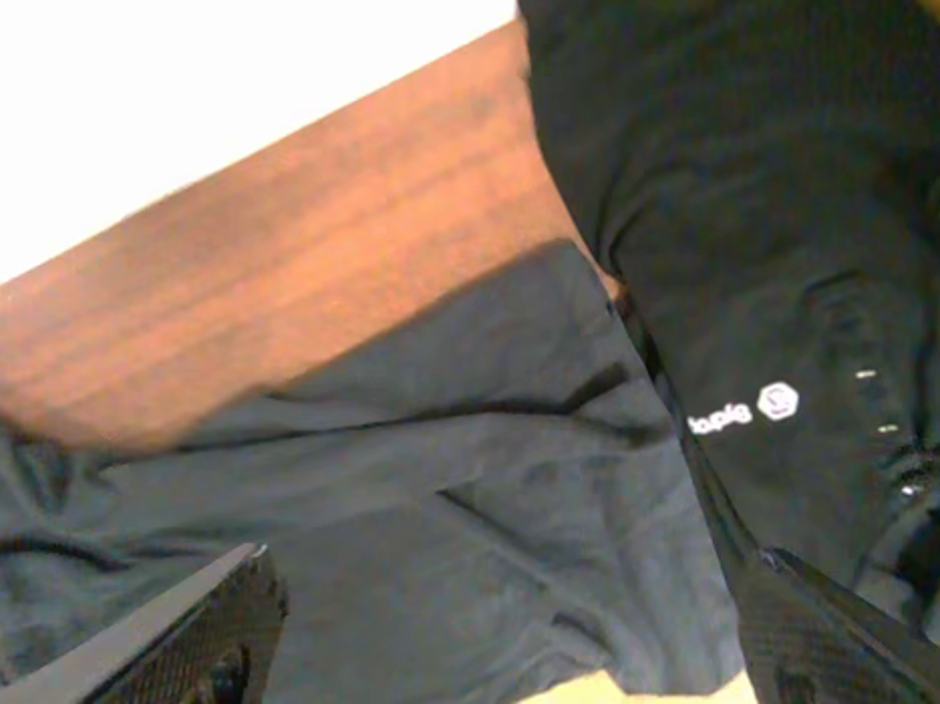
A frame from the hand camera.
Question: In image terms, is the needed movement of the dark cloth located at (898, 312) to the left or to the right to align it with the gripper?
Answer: left

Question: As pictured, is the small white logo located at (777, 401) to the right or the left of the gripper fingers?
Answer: right

